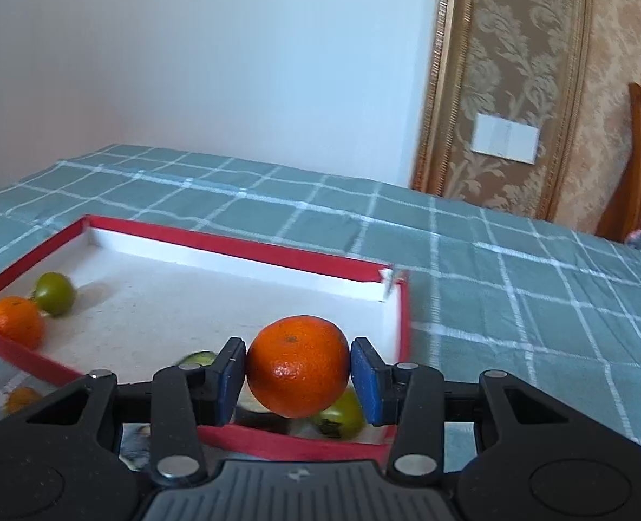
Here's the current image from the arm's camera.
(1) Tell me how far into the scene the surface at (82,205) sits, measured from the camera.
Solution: Close to 46.9 cm.
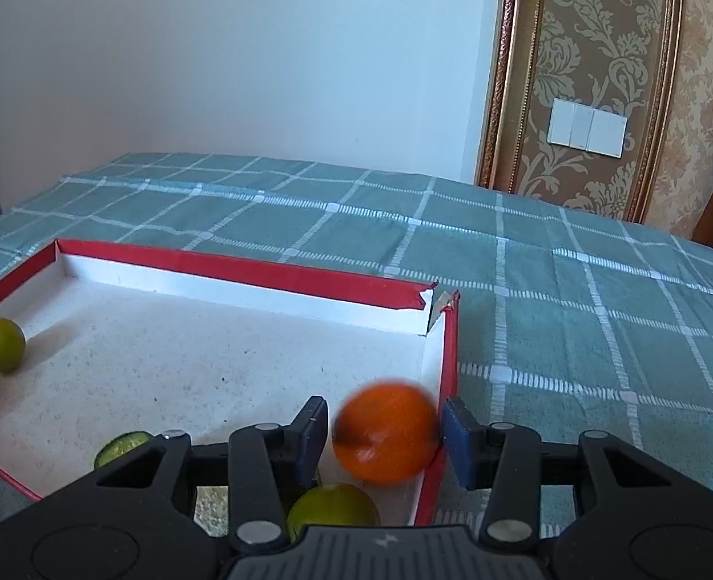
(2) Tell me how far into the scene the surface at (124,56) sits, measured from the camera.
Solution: Close to 71.5 cm.
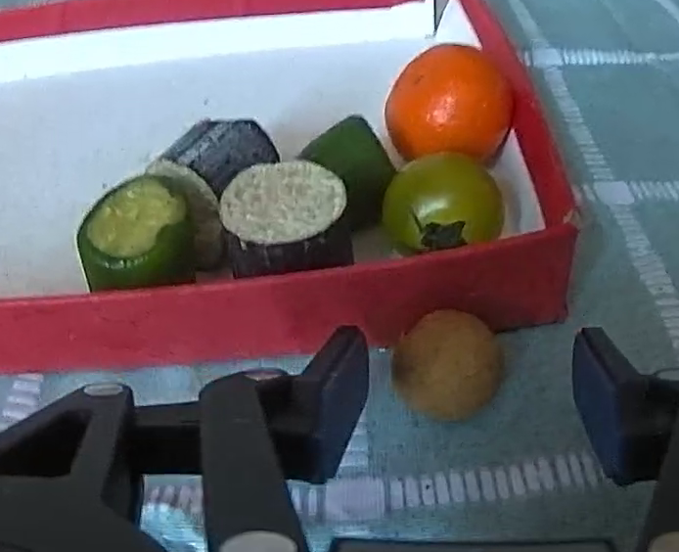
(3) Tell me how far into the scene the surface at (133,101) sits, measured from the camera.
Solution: Close to 29.7 cm.
